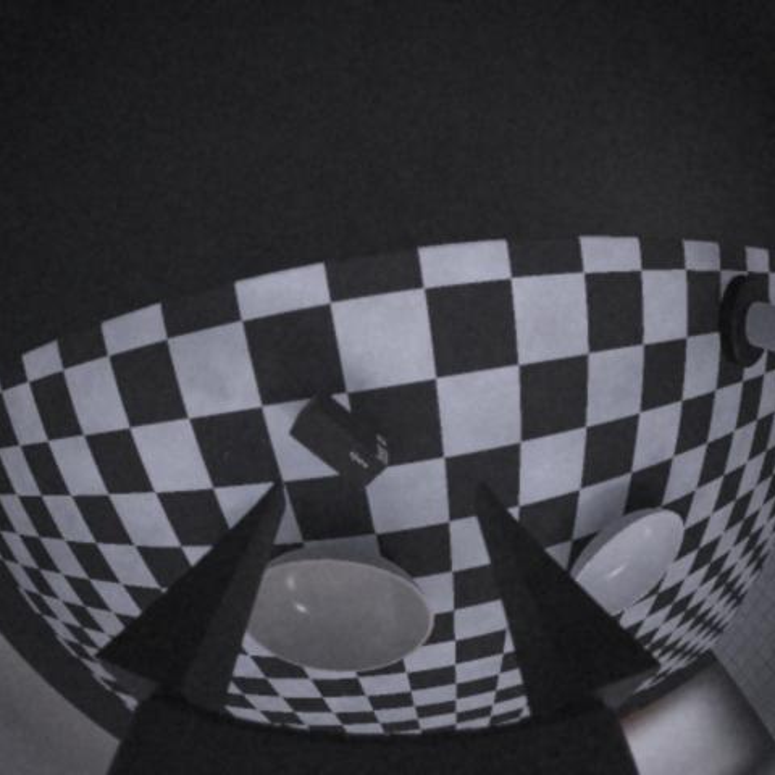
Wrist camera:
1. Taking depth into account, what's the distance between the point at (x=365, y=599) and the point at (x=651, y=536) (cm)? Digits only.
29.2
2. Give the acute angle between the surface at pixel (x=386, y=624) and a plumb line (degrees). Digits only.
40
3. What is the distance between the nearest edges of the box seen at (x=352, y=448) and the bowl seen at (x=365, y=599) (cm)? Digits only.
4.6
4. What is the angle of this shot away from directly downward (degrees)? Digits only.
17
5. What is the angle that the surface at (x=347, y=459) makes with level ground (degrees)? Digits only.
0
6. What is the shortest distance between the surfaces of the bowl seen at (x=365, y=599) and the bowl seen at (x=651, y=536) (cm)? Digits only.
12.5
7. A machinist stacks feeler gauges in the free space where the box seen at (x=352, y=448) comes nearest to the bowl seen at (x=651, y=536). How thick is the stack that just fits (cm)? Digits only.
19.6
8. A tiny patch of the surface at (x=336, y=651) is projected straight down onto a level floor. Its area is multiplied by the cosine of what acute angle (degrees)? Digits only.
63
